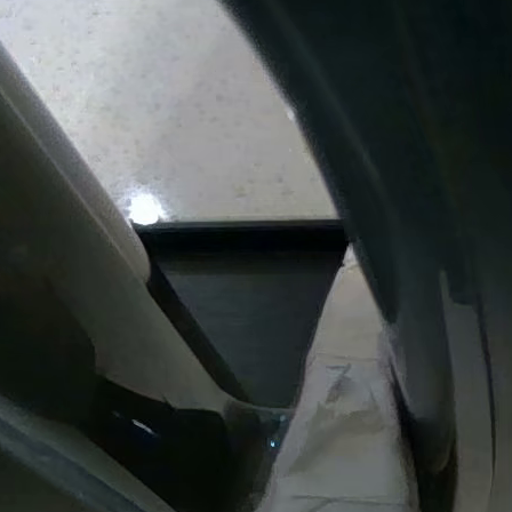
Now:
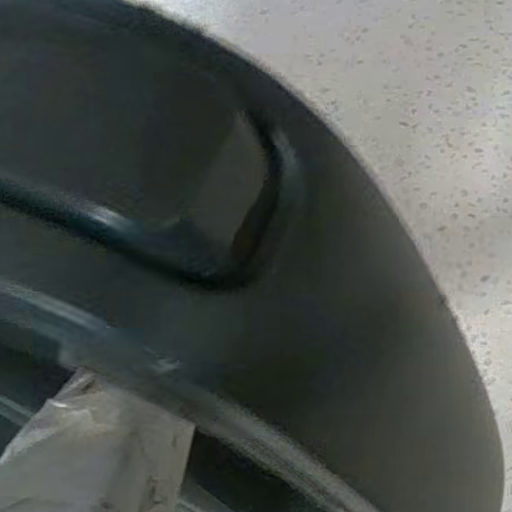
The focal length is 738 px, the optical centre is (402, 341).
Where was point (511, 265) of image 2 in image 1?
out of view
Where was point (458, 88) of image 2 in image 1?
out of view
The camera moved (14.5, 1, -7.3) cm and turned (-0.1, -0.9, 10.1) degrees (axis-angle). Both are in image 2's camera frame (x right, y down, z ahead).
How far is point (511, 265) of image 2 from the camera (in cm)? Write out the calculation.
In image 1: out of view, so can't triangulate
Estimated depth ≈ 30.0 cm
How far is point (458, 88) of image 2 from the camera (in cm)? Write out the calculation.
In image 1: out of view, so can't triangulate
Estimated depth ≈ 35.1 cm
